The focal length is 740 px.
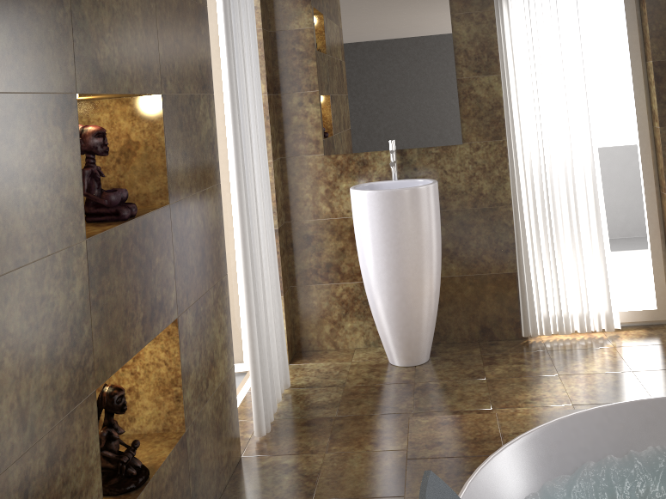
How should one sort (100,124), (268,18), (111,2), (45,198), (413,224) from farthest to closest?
(268,18) > (413,224) > (100,124) > (111,2) > (45,198)

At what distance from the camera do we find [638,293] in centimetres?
492

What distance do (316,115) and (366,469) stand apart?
188cm

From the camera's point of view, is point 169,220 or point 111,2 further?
point 169,220

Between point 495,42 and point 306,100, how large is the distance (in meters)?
1.10

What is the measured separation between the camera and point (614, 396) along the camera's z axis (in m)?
3.39

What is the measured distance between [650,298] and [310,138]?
2.38 meters

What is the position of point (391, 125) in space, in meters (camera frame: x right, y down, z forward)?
(0.32, -0.67, 4.06)

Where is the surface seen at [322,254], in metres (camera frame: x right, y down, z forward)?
(-0.06, 0.02, 4.26)

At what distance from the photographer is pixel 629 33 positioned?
390 centimetres

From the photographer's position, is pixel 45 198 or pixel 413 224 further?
pixel 413 224

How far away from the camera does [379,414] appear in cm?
347

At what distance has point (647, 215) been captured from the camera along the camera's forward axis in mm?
4091

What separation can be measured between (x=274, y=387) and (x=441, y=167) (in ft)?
4.71

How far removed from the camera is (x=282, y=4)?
4.01 m

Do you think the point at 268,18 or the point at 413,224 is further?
the point at 268,18

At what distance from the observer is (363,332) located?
4.32 meters

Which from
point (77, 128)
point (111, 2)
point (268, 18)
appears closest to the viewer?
point (77, 128)

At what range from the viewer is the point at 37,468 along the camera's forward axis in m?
1.69

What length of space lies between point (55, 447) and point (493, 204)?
2.82 metres

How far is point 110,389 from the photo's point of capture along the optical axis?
223 cm

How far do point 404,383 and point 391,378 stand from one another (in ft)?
0.31

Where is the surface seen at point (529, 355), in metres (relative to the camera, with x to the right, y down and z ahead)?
(0.99, 0.52, 3.96)
